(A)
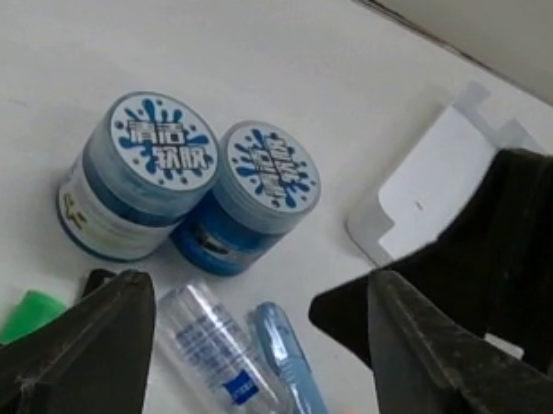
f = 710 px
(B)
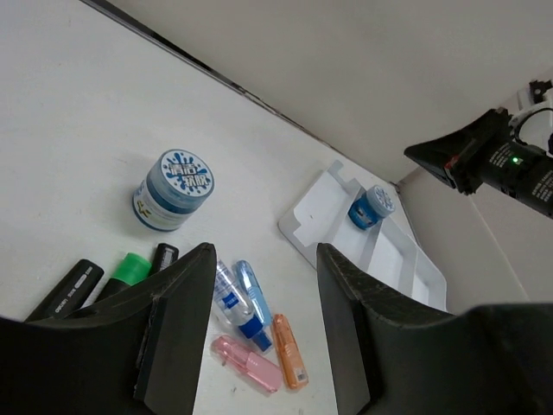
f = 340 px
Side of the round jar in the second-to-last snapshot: left.
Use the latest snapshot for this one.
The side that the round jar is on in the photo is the left.
